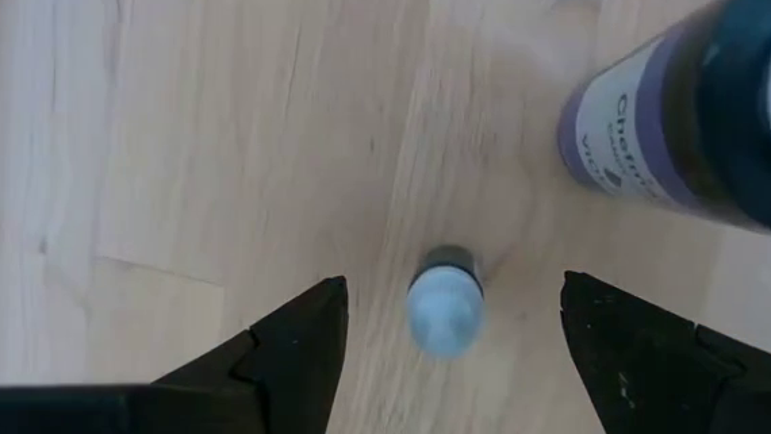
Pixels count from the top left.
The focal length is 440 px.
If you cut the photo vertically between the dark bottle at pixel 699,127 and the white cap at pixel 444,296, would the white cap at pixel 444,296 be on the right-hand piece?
no
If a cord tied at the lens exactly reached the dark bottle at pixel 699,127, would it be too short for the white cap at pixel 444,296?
yes
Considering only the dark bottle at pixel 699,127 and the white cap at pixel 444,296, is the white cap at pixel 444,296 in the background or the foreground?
the background
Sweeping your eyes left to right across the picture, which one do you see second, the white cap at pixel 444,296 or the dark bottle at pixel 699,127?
the dark bottle
